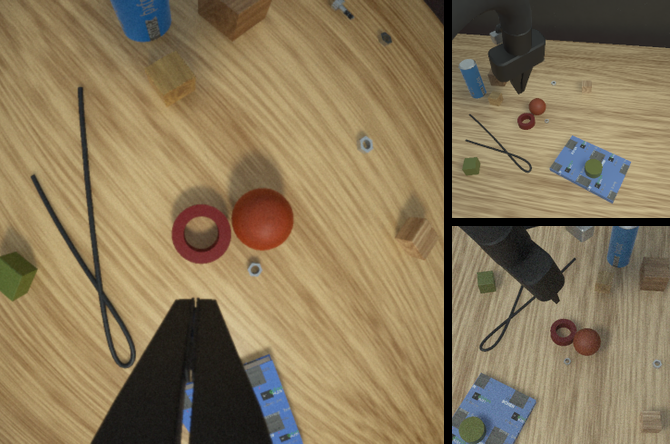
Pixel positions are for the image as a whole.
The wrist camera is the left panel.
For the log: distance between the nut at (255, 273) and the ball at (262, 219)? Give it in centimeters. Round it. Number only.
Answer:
7
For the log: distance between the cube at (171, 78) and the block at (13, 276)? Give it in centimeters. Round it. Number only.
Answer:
24
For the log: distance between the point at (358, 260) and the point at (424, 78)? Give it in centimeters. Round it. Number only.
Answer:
26
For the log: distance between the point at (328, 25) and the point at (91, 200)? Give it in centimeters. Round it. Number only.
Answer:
33
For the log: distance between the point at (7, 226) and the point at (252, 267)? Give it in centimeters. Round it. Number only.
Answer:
27
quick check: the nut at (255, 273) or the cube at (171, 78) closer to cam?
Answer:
cube
